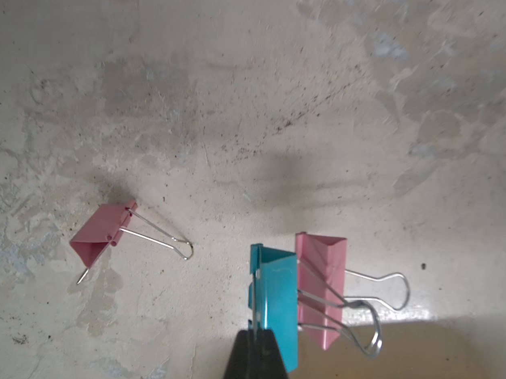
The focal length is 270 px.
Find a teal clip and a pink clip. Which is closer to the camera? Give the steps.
Teal clip: pixel (268, 308), depth ~ 11.0 cm
Pink clip: pixel (317, 249), depth ~ 15.7 cm
Compare the depths: 11.0 < 15.7
Answer: teal clip
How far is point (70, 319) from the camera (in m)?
0.219
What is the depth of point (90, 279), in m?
0.214
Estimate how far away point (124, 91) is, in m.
0.196
